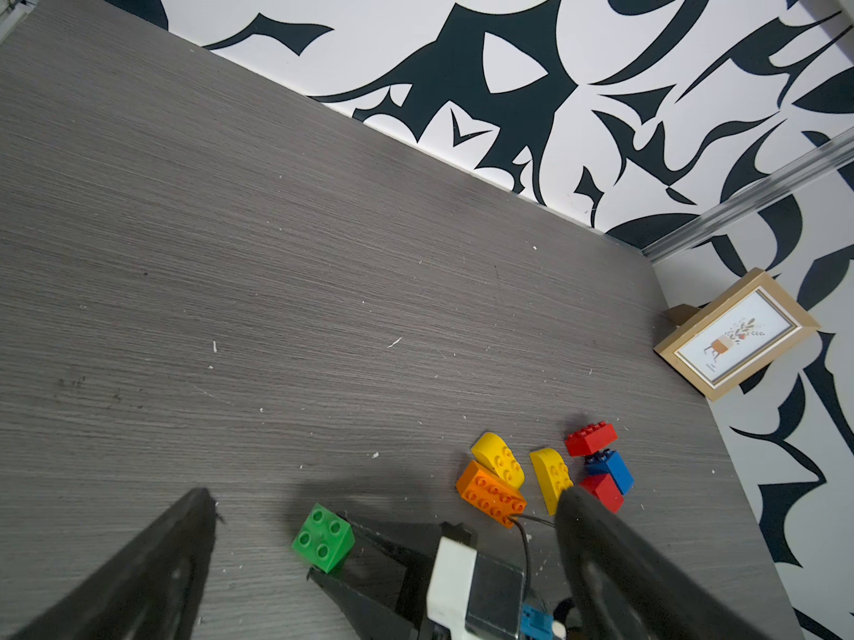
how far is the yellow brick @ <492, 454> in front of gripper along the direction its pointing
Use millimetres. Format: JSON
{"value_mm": 214}

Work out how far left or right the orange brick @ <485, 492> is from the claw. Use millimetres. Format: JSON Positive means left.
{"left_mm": -104}

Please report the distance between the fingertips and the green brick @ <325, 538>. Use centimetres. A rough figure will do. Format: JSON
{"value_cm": 20}

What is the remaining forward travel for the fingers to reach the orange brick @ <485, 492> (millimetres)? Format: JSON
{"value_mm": 176}

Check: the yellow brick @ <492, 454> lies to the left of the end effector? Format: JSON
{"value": false}

